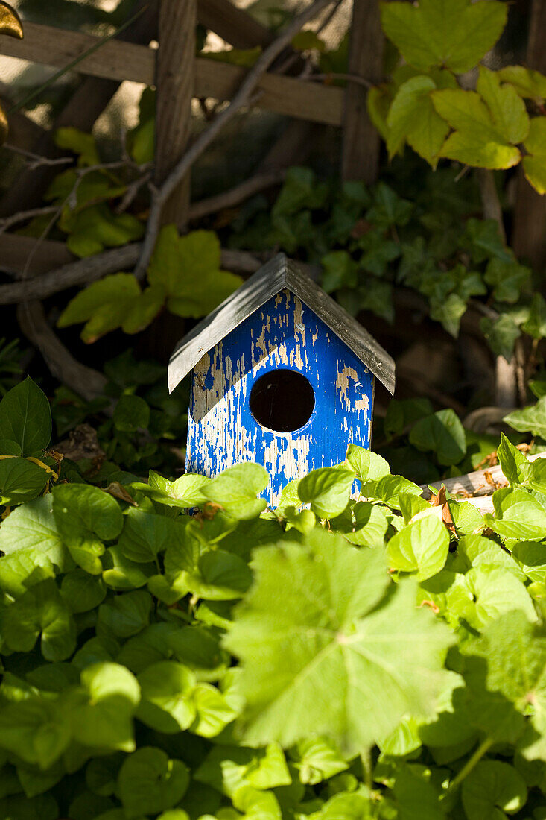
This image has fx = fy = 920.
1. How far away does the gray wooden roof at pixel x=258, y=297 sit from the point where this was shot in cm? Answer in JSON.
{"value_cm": 67.8}
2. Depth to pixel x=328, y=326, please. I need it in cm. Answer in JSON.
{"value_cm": 68.9}
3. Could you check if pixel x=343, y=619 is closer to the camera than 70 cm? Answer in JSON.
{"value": true}
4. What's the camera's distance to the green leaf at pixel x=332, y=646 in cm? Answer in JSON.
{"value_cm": 47.4}
